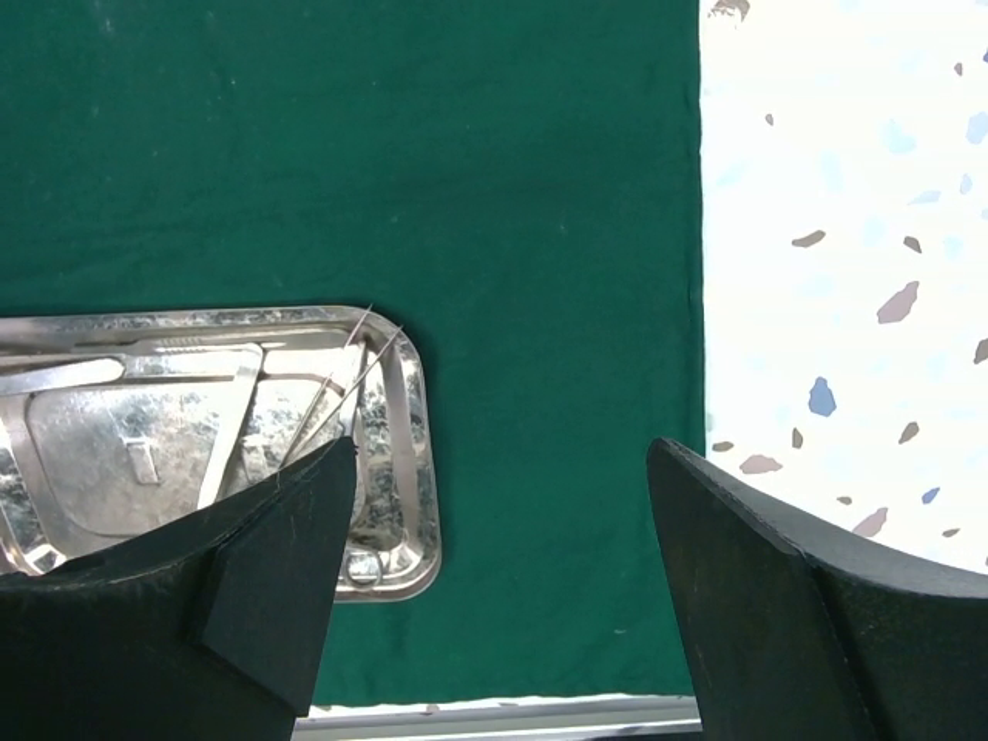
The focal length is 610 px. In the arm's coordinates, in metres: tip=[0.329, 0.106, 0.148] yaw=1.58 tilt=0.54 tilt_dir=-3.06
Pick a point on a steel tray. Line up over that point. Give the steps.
Steel tray: pixel (139, 417)
Going straight down, the gripper lands at: (516, 321)
Gap right in the picture ≈ -0.187 m
Gap up in the picture ≈ -0.051 m
Picture right, in the arm's axes = (cos(yaw), sin(yaw)) = (cos(1.58), sin(1.58)) = (-0.009, 1.000)
Picture up, in the arm's axes = (-sin(yaw), cos(yaw)) = (-1.000, -0.009)
Move = gap right × picture right + gap up × picture up = -0.187 × (-0.009, 1.000) + (-0.051) × (-1.000, -0.009) = (0.053, -0.187) m
Target = tip + move = (0.329, 0.106) + (0.053, -0.187) = (0.382, -0.081) m
Length of the move = √(0.053² + (-0.187)²) = 0.194 m
Lined up before the move (within 0.02 m)? 0.194 ≥ 0.02, so no
